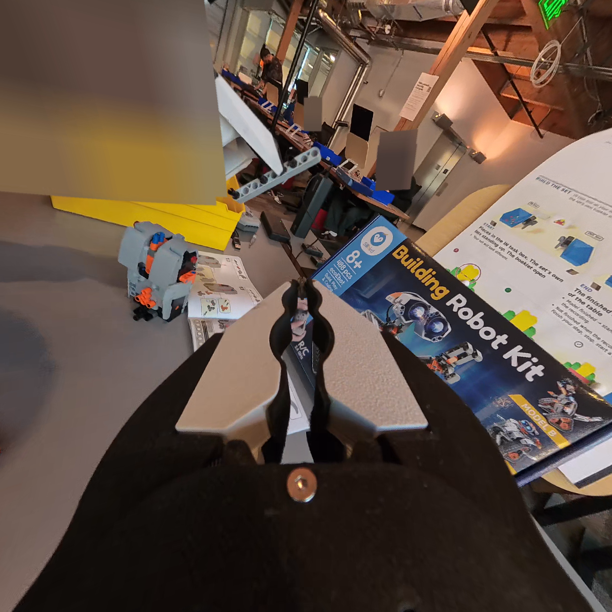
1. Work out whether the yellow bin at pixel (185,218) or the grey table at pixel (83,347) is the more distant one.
Probably the yellow bin.
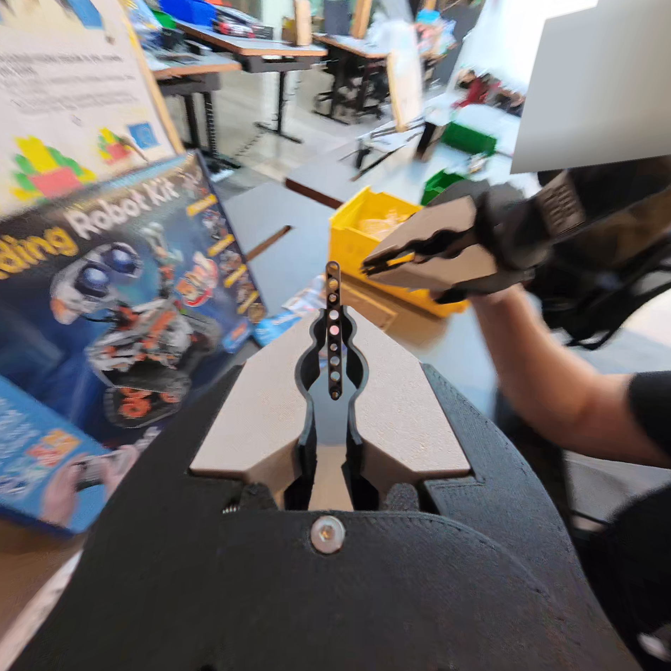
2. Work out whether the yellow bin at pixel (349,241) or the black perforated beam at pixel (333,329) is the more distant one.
Probably the yellow bin.
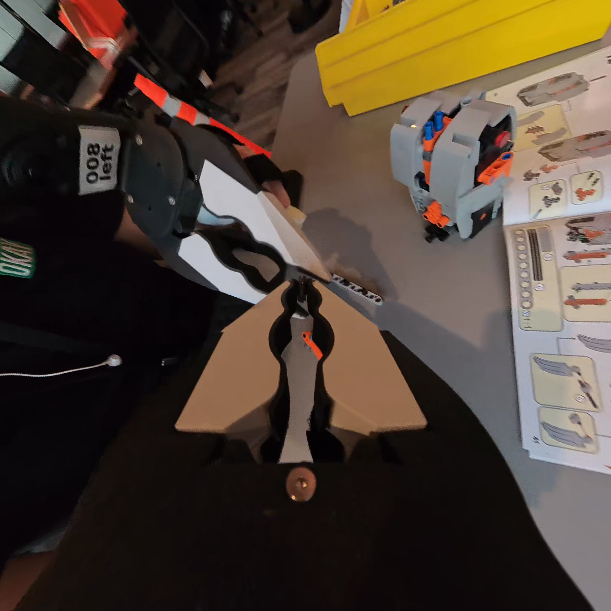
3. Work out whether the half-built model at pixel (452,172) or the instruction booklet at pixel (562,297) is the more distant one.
Probably the instruction booklet.
